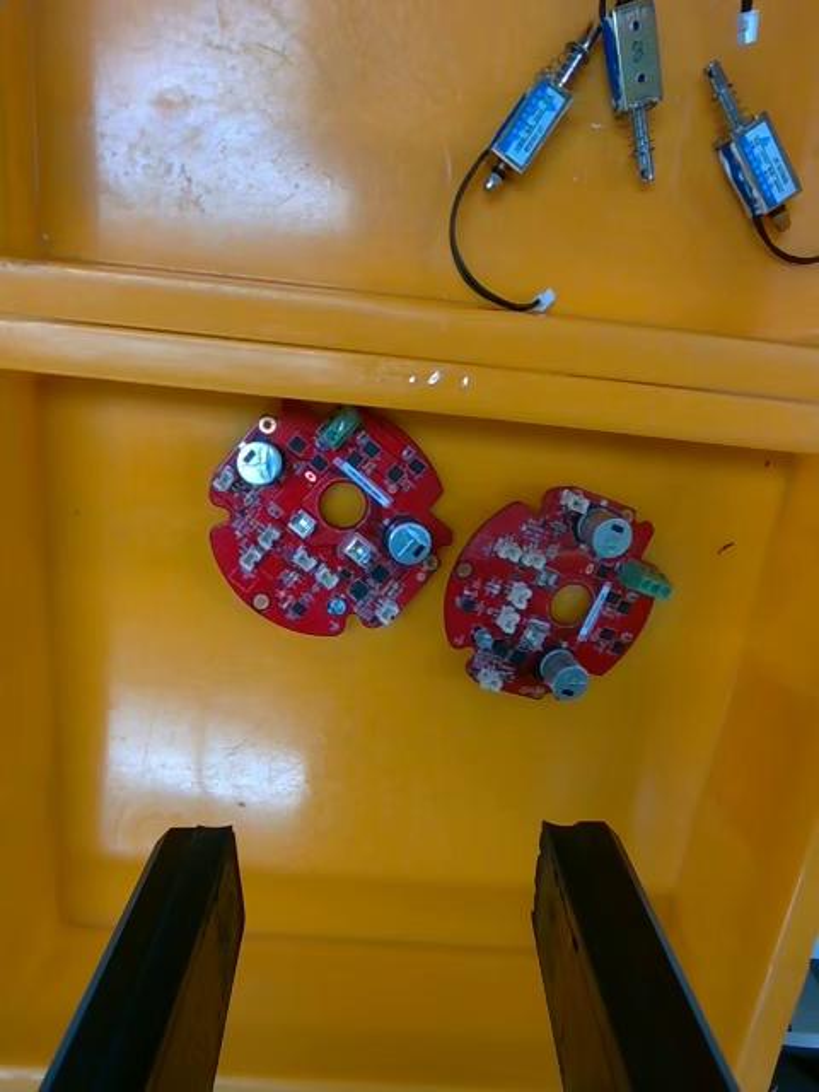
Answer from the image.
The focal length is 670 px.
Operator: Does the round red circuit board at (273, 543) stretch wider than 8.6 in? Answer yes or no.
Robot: No.
